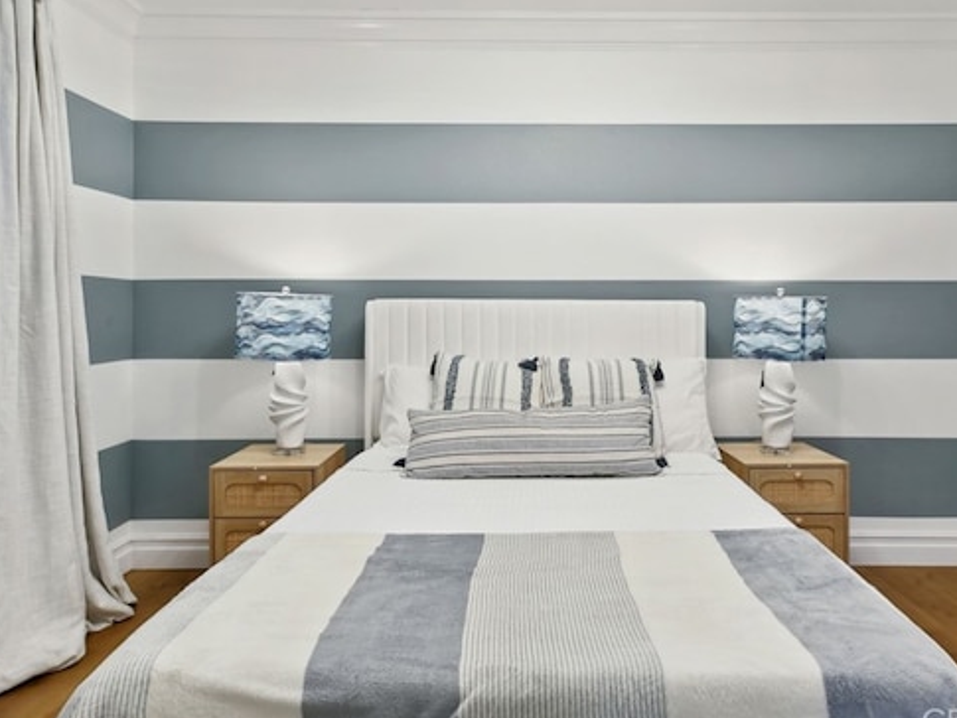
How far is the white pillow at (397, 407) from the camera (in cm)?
327.9
